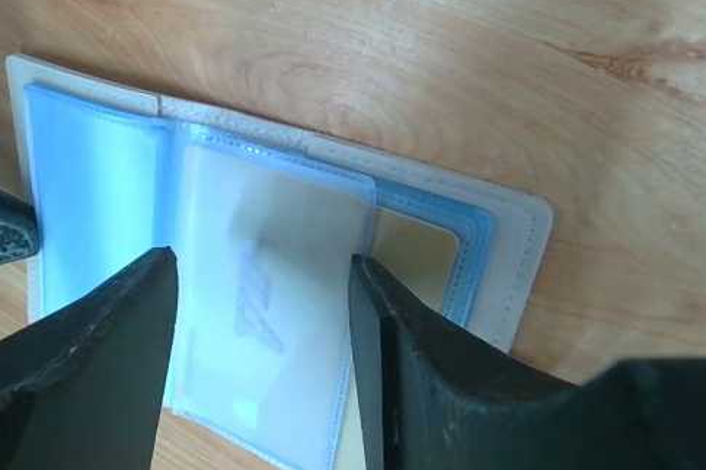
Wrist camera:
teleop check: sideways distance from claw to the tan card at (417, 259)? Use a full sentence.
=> The side-to-side move that centers the gripper on the tan card at (417, 259) is 3.8 cm to the right.
